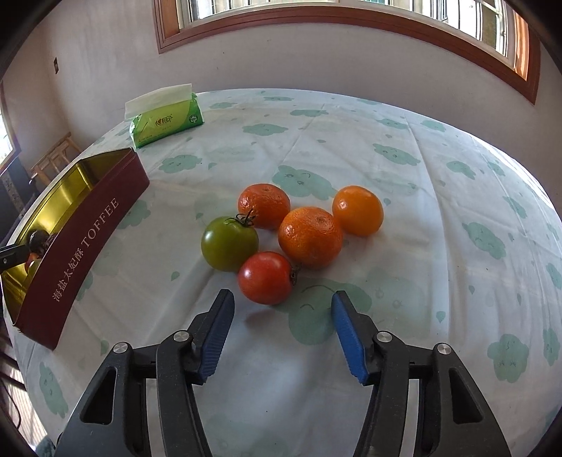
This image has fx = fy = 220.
If you measured from the camera, would the red tomato or the spot at (410, 104) be closer?

The closer one is the red tomato.

What's the z-distance of the spot at (223, 317) from the camera?

Somewhere near 10.1 centimeters.

Which is the closer of the two, the spot at (355, 215) or the spot at (416, 103)?

The spot at (355, 215), it seems.

Give the pixel coordinates of a green tomato.

(229, 243)

